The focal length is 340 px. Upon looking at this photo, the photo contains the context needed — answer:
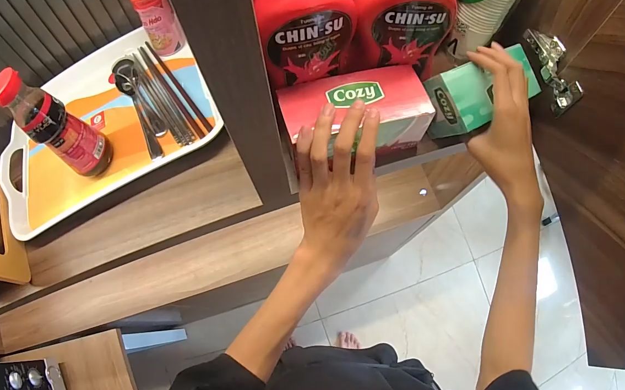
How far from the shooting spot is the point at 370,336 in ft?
4.670

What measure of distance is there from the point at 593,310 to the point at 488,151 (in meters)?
0.242

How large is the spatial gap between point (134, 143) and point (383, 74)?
0.314 m

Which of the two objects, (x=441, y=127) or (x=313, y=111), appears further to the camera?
(x=441, y=127)

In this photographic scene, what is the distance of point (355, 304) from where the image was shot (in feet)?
4.716

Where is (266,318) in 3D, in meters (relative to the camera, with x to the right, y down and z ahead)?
(-0.053, 0.137, 0.357)

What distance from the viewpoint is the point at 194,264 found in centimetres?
77.8

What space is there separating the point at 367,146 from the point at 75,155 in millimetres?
324

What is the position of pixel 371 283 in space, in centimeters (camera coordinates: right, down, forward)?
(27.1, 40.1, 149.2)

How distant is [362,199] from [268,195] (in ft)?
0.346

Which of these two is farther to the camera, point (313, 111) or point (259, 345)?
point (259, 345)

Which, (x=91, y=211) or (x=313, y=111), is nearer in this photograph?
(x=313, y=111)

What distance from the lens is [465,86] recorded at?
318mm

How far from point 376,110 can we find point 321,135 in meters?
0.060

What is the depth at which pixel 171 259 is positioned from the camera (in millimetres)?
780

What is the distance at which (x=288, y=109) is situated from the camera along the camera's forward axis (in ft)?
1.043

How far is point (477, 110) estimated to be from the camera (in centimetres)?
32.1

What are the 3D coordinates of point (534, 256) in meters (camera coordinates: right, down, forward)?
(0.244, 0.061, 0.310)

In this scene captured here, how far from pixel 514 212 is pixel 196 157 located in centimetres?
36.1

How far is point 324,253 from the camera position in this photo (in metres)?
0.346

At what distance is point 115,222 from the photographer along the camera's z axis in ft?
1.188
